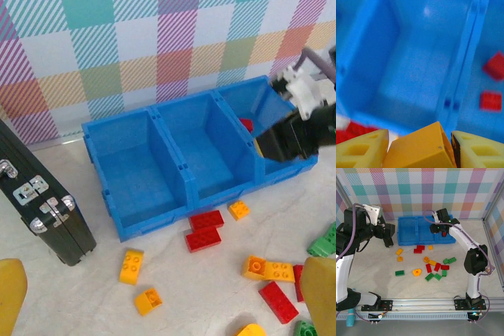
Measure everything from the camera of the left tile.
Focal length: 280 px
### Would you say the case seen at (56,234) or the spot at (150,299) is farther from the camera?
spot at (150,299)

### How distant is the spot at (288,118) from the case seen at (56,234) in inches? A rough figure will do. Just the number.
14

### What's the camera's distance to the spot at (83,168) in inches? A rough figure will do. Just the number.
25

### What's the depth to the spot at (326,104) in inches? A rough figure will do. Just the number.
16

